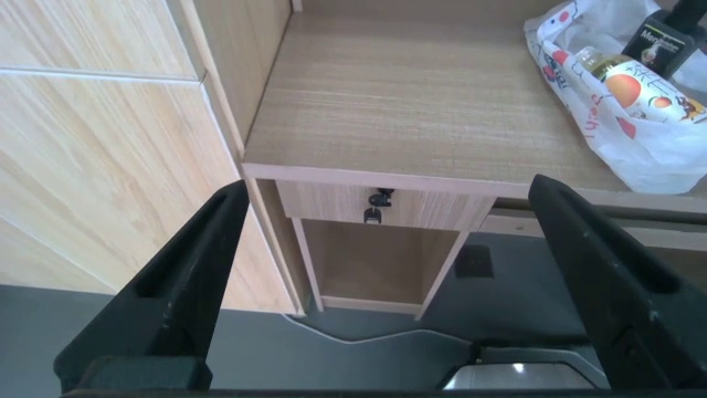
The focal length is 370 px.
For the label @ <656, 48>, the width is 2.0 inches.
Seen from the camera, the label @ <656, 48> lies at a depth of 17.3 inches.
Seen from the camera, the bag lies at a depth of 14.2 inches.
